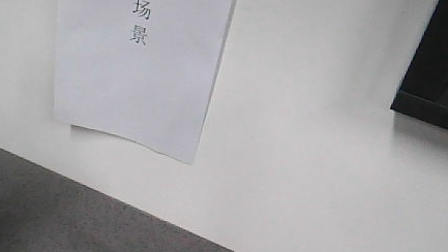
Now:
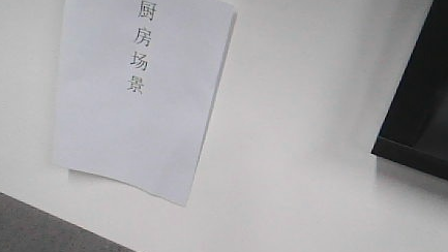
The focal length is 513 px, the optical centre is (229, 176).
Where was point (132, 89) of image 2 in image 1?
[135, 40]
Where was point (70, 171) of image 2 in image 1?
[73, 127]
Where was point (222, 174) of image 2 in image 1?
[231, 130]
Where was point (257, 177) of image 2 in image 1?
[266, 134]
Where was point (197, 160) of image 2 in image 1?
[203, 116]
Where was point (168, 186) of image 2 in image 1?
[173, 143]
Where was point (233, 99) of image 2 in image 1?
[242, 51]
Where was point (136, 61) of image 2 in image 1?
[138, 9]
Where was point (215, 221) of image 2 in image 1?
[223, 180]
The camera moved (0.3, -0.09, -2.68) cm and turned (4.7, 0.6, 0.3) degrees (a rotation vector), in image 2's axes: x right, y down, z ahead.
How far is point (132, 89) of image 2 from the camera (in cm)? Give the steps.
Match in image 1: (135, 40)
Lens distortion: small
Without the rotation = (135, 40) rotated by (-4.7, -0.6, -0.3) degrees = (131, 84)
Parallax in y = 84 - 89 = -5 px, too small to triangulate
Depth by eye ≈ 66.1 cm
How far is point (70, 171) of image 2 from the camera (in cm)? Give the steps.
Match in image 1: (73, 127)
Lens distortion: small
Without the rotation = (73, 127) rotated by (-4.7, -0.6, -0.3) degrees = (68, 170)
Parallax in x = 68 - 70 = -2 px, too small to triangulate
Depth by eye ≈ 76.8 cm
